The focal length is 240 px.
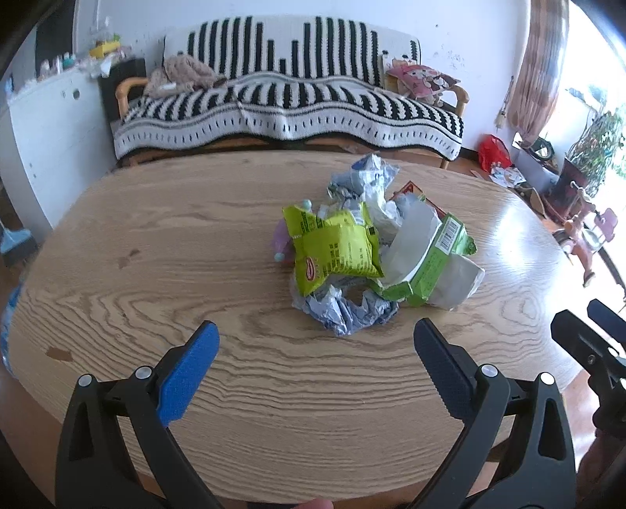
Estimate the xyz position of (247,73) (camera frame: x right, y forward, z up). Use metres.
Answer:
(-0.365, 1.004, 0.990)

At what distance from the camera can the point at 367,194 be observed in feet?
0.760

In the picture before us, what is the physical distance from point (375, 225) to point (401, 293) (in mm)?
71

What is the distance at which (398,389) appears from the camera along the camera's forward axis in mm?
181

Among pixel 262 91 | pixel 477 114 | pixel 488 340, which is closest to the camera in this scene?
pixel 488 340

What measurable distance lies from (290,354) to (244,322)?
0.054 metres

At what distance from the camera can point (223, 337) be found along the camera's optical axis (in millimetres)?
204

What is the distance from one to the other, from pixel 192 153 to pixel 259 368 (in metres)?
0.948

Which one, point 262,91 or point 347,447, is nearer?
point 347,447

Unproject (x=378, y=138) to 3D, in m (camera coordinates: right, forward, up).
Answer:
(0.270, 0.891, 0.482)

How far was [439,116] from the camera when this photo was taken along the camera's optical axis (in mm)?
860

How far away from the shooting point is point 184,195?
34.3 cm

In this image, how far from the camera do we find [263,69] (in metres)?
1.008

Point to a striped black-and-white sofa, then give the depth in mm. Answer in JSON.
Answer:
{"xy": [289, 98], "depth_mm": 781}

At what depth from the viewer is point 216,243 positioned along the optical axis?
0.281 meters

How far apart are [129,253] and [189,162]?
249 mm

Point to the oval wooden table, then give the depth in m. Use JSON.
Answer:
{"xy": [156, 242], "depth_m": 0.273}

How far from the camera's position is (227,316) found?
0.218m

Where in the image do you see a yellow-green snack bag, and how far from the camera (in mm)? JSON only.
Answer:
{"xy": [336, 246], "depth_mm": 185}

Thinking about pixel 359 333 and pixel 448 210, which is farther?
pixel 448 210

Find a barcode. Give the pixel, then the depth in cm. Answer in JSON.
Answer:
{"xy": [448, 235], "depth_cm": 21.3}
